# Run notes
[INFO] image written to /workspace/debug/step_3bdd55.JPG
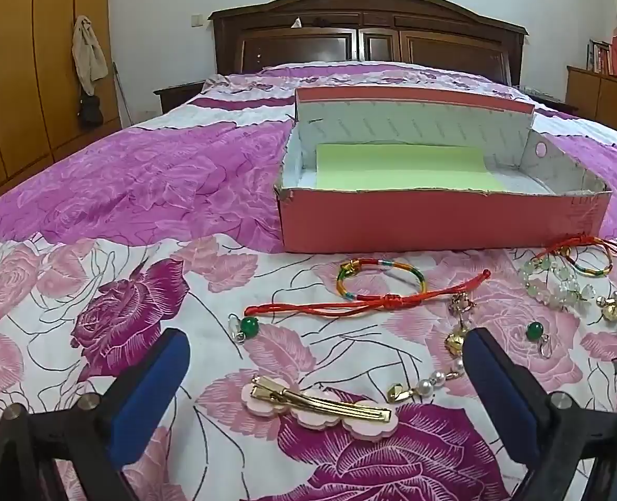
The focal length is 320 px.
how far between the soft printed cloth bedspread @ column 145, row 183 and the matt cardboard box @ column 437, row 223 30.1 centimetres
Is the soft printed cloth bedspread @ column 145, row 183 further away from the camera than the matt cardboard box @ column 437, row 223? Yes
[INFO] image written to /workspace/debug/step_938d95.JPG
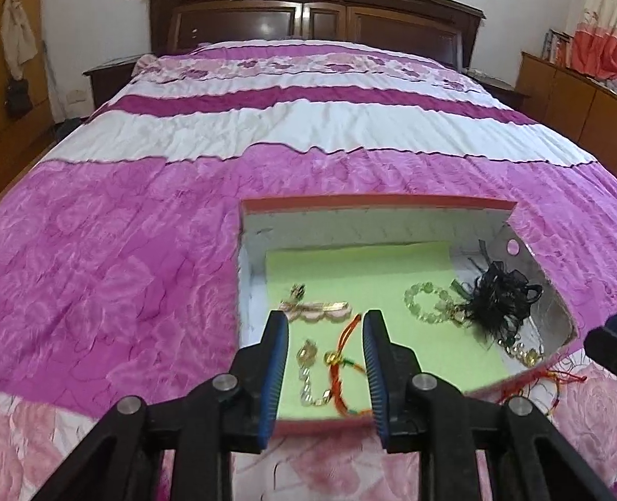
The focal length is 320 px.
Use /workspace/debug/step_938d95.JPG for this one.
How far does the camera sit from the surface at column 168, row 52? 140.2 centimetres
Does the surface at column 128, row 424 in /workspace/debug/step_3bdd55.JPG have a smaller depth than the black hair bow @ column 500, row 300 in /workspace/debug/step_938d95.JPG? Yes
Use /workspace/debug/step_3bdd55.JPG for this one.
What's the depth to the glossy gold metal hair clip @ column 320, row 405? 11.9 centimetres
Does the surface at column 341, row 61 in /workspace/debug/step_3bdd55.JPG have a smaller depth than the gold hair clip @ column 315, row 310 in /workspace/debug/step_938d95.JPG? No
